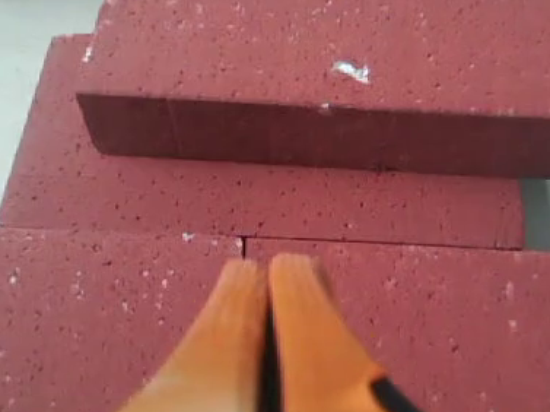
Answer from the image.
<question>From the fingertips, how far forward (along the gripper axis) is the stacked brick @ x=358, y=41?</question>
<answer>I'd say 209 mm.</answer>
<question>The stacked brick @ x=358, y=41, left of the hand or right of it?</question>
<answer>My answer: right.</answer>
